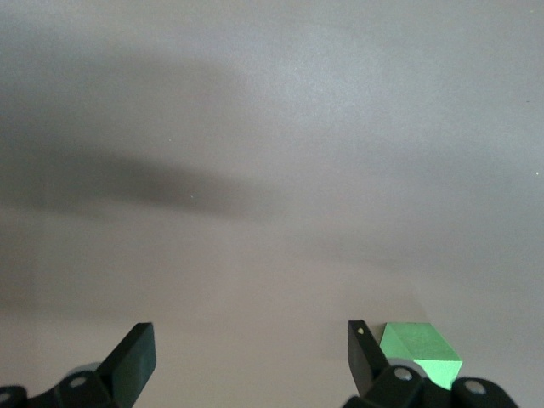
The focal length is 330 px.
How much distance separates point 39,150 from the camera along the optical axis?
0.275 meters

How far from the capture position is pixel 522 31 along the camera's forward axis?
29.1cm

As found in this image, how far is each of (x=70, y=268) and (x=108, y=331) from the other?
81 mm

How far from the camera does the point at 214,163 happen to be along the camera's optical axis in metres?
0.299

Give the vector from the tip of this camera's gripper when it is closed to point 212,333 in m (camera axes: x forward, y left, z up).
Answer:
(0.200, 0.057, -0.083)

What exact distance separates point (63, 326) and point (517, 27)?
1.706ft

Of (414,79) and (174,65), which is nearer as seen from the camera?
(174,65)

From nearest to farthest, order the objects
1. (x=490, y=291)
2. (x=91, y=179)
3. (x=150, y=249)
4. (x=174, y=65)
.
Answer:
(x=174, y=65)
(x=91, y=179)
(x=150, y=249)
(x=490, y=291)

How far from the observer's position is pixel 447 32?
284 mm

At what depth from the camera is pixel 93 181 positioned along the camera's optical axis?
0.290 meters

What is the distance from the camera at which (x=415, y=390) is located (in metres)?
0.096

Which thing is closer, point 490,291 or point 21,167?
point 21,167

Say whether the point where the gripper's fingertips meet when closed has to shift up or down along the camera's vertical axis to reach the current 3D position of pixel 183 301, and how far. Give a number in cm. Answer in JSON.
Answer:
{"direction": "down", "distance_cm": 4.1}

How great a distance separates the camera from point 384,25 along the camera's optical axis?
27.5 cm

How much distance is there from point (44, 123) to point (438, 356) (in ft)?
1.446

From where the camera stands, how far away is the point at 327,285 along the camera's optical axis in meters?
0.361

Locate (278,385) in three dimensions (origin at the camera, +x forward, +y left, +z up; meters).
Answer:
(0.405, -0.005, -0.223)

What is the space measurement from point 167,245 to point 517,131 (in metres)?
0.365

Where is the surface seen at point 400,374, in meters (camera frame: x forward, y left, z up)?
(0.103, -0.040, -0.053)

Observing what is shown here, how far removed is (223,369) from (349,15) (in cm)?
38.8

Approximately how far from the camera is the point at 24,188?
0.284 meters

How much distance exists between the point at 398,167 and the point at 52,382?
0.436 meters

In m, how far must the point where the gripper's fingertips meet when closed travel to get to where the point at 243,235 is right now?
0.167

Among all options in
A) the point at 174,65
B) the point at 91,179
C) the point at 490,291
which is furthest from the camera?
the point at 490,291

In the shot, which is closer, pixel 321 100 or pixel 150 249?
pixel 321 100

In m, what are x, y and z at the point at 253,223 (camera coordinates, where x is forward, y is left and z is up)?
(0.324, 0.020, -0.017)

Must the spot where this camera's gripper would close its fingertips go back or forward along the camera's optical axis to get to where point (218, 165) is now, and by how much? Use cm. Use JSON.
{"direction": "forward", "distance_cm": 13.6}
